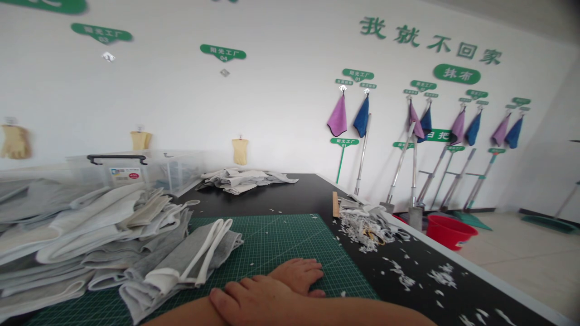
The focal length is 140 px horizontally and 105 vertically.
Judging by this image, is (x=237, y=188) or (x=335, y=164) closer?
(x=237, y=188)

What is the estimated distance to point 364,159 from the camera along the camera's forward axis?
1525 mm

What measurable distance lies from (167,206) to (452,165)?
11.353 ft

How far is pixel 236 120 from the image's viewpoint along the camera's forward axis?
1155 mm

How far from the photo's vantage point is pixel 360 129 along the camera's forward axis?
137.6 cm

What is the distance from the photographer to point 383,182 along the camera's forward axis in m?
1.662

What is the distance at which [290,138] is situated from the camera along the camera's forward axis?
129.3 cm

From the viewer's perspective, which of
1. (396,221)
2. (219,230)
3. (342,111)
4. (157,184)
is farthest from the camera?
(342,111)

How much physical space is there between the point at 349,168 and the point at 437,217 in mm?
1212

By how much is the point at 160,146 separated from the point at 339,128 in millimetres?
1581

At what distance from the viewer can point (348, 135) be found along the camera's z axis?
140.0 cm

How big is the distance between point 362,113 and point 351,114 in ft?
0.429

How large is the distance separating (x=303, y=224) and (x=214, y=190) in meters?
0.644

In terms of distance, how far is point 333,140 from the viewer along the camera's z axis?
1408 mm

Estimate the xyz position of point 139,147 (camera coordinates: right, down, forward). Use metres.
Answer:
(-1.278, -0.164, 1.205)

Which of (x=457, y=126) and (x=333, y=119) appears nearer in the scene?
(x=333, y=119)

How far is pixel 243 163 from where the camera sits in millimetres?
1332

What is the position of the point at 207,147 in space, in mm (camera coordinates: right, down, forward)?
(-677, -164, 1181)

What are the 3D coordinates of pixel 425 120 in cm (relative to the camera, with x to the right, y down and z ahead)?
(152.8, -59.9, 152.6)

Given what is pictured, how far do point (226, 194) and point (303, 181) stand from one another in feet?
1.958

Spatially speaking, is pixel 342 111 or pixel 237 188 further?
pixel 342 111

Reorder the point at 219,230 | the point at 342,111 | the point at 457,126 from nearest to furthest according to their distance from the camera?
1. the point at 219,230
2. the point at 342,111
3. the point at 457,126

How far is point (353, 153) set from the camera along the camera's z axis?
4.895ft
